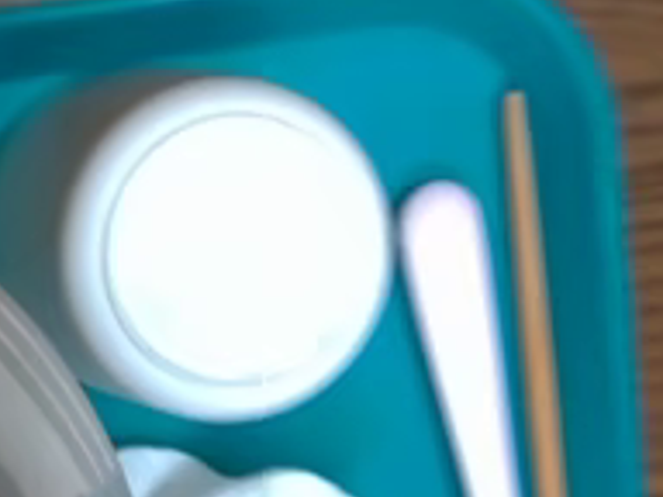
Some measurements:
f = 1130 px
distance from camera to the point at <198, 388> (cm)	18.5
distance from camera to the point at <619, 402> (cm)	29.3
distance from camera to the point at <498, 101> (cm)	28.8
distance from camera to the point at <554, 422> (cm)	29.7
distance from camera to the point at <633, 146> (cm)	31.0
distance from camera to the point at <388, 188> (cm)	28.0
